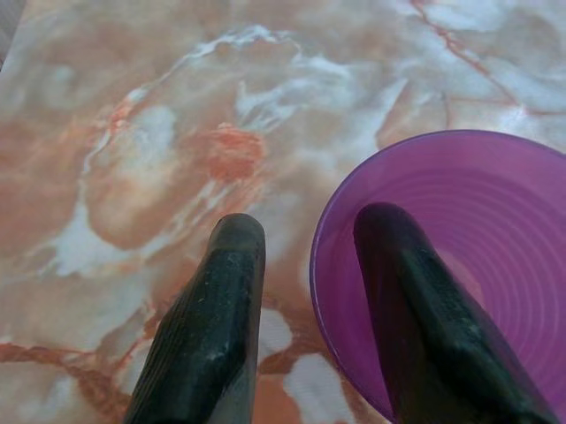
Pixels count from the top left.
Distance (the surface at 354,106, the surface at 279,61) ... 65 millimeters.
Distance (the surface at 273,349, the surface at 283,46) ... 204 millimeters.
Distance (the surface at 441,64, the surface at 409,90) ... 35 millimeters.
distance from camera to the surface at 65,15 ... 293 millimeters.
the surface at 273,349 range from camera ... 159 millimeters.
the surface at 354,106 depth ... 225 millimeters.
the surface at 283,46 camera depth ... 257 millimeters.
